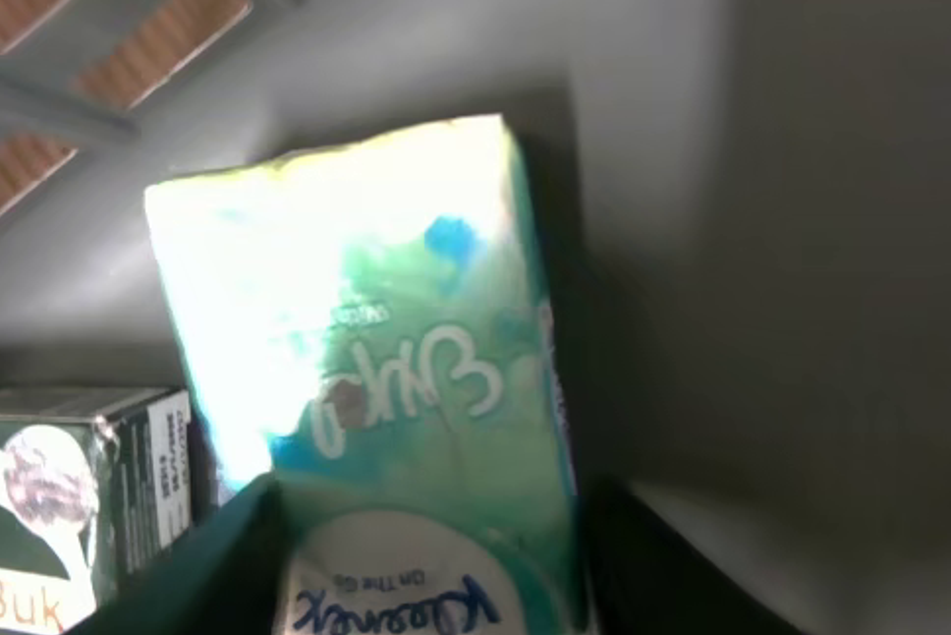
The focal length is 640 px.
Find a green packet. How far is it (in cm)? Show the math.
Pixel: (348, 254)
Opposite edges: (211, 436), (552, 369)
Apparent size = √((552 - 211)² + (436 - 369)²) = 348 px
Actual size ≈ 4.6 cm
Distance from the camera = focal length · actual size / apparent size = 640 · 4.6 / 348 = 8.5 cm
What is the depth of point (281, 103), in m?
0.111
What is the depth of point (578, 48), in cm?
10.2
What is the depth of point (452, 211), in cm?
7.7
